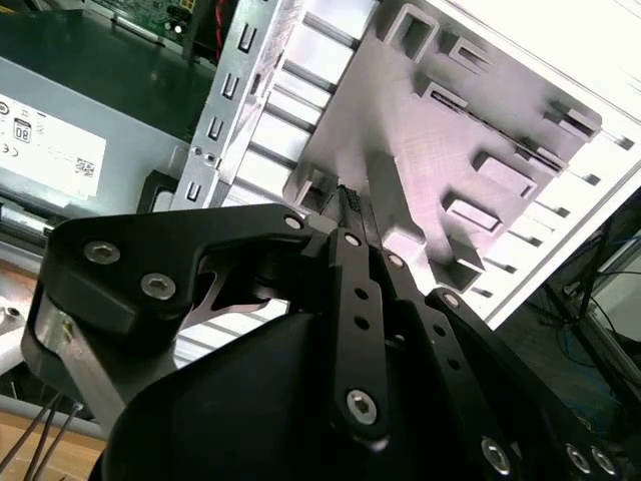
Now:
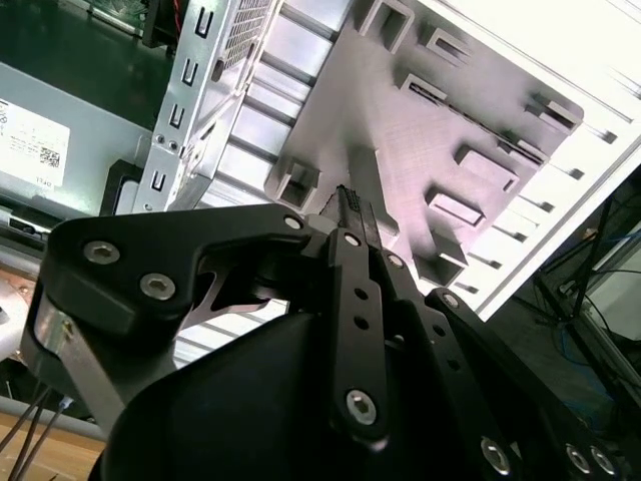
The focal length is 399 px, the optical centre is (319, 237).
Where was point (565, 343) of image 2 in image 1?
[569, 344]
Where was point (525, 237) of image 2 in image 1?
[540, 242]
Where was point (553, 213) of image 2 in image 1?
[568, 219]
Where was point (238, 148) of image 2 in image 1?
[258, 155]
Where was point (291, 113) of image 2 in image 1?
[311, 120]
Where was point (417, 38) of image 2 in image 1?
[438, 46]
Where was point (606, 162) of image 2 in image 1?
[623, 168]
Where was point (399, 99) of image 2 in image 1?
[419, 107]
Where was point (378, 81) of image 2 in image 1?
[398, 89]
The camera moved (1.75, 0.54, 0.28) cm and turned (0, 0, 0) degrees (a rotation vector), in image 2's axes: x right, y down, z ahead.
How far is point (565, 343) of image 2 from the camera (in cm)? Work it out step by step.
Match in image 1: (569, 344)
Lens distortion: small
Without the rotation = (569, 344) rotated by (0, 0, 0) degrees = (569, 344)
Shift in x = 569 - 565 = 4 px, too small to triangulate
Estimated depth ≈ 155.7 cm
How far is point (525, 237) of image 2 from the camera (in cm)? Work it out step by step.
Match in image 1: (540, 242)
Lens distortion: small
Without the rotation = (540, 242) rotated by (0, 0, 0) degrees = (540, 242)
Shift in x = 540 - 525 = 15 px
Pixels from centre = 540 - 319 = 221 px
Depth = (focal length · move right - pixels from centre · move ahead) / shift = (399 · 1.75 - 221 · 0.28) / 15 = (698.25 - 61.88) / 15 = 636.37 / 15 = 42.4 cm
